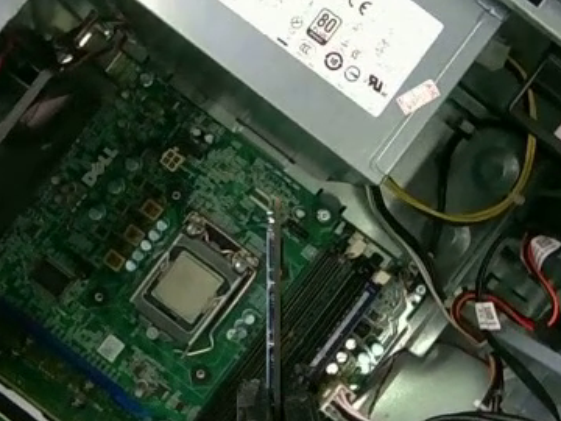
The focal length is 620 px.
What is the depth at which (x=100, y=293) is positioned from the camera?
360 mm

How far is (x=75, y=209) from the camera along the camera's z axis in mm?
357

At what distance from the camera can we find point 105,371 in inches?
14.34

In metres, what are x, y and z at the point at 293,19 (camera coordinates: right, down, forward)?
(0.005, -0.069, 0.222)

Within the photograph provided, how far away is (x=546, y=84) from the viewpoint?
0.23 metres

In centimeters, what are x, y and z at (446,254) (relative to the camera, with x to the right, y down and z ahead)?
(10.1, 2.7, 39.0)

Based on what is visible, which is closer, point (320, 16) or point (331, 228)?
point (320, 16)

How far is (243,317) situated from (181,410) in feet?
0.22

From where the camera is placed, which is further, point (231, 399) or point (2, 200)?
point (231, 399)

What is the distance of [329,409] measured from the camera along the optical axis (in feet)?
1.16

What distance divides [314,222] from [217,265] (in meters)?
0.06

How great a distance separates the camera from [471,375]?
0.40m

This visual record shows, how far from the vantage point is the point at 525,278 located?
0.39 m

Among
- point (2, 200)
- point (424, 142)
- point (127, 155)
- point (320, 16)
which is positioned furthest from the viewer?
point (424, 142)

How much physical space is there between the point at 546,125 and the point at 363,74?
75mm

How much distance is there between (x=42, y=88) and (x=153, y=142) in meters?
0.14

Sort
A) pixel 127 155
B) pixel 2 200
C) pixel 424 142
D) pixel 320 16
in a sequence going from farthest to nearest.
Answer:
pixel 424 142 → pixel 127 155 → pixel 2 200 → pixel 320 16

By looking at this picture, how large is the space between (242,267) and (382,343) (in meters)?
0.09

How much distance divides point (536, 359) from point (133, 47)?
0.27 m

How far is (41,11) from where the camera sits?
0.23 metres

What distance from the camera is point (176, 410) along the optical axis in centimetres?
36.7

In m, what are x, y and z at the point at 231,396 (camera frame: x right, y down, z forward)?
(-0.029, 0.109, 0.369)

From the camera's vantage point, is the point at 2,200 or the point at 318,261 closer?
the point at 2,200
